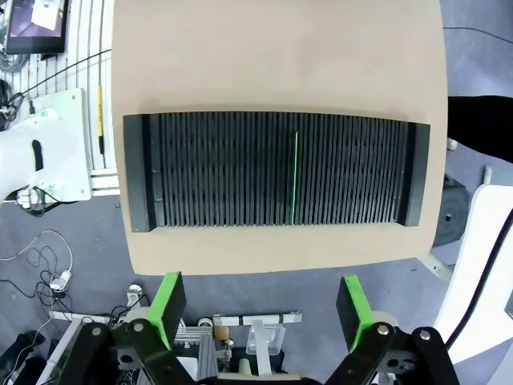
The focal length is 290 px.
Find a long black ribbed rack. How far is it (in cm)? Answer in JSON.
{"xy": [208, 171], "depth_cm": 42.7}
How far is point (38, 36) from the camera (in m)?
0.404
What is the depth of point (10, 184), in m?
0.337
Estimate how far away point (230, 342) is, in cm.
159.1
